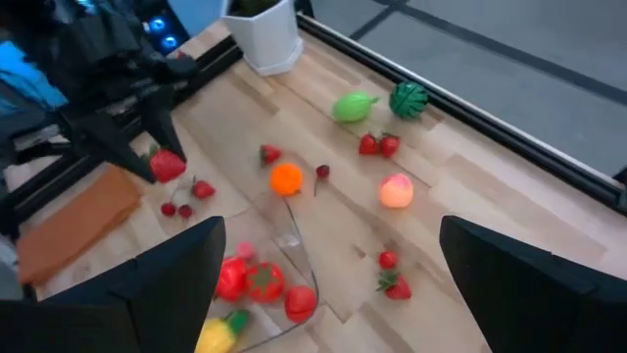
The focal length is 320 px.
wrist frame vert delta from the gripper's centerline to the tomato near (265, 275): down: 216 millimetres
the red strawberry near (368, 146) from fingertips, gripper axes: right: 81 millimetres, down: 83 millimetres, forward: 409 millimetres
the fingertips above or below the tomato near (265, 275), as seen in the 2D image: above
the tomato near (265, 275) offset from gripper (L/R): left: 73 millimetres
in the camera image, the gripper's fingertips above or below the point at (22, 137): below
